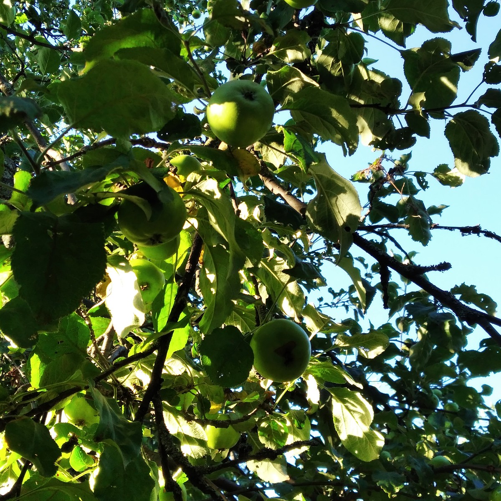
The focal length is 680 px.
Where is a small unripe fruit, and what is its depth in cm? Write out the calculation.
Location: (221, 437)
Endpoints: (207, 436), (239, 438)
Size in the image = √((239 − 207)² + (438 − 436)²) = 32 px
True size ≈ 4.2 cm
Distance from the camera = focal length × true size ÷ size in the image = 680 × 4.2 ÷ 32 = 89.2 cm
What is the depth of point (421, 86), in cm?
82.5
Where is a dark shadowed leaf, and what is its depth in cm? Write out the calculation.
Location: (56, 262)
Endpoints: (51, 320), (60, 217)
Size in the image = √((60 − 51)² + (320 − 217)²) = 103 px
True size ≈ 7.9 cm
Distance from the camera = focal length × true size ÷ size in the image = 680 × 7.9 ÷ 103 = 52.2 cm
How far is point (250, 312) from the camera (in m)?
0.906
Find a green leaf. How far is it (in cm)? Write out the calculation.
Location: (117, 99)
Endpoints: (57, 95), (172, 102)
Size in the image = √((172 − 57)² + (102 − 95)²) = 115 px
True size ≈ 9.3 cm
Distance from the camera = focal length × true size ÷ size in the image = 680 × 9.3 ÷ 115 = 55.0 cm
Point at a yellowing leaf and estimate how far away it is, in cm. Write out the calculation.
Location: (246, 163)
Endpoints: (239, 149), (252, 175)
Size in the image = √((252 − 239)² + (175 − 149)²) = 29 px
True size ≈ 2.8 cm
Distance from the camera = focal length × true size ÷ size in the image = 680 × 2.8 ÷ 29 = 65.7 cm
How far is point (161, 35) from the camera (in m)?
0.648
